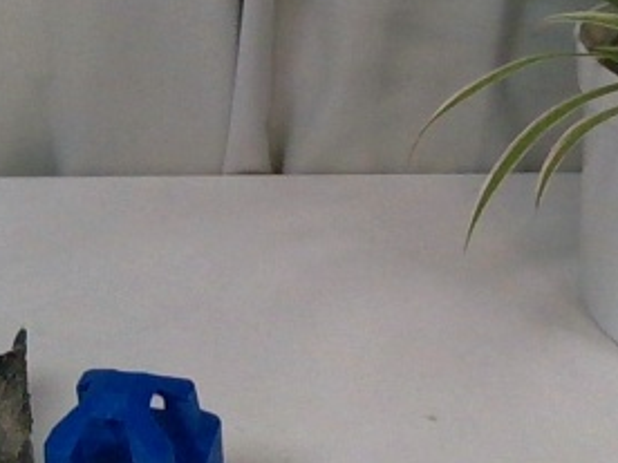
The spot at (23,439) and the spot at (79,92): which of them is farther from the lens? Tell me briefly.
Farther: the spot at (79,92)
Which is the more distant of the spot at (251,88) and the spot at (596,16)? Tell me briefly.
The spot at (251,88), by depth.
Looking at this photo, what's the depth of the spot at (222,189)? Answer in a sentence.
The spot at (222,189) sits about 564 millimeters away.
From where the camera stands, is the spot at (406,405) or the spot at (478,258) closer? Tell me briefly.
The spot at (406,405), by the look of it.
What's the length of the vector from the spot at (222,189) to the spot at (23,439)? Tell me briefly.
~466 millimeters
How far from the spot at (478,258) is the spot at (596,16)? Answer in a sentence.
I'd say 179 millimeters.
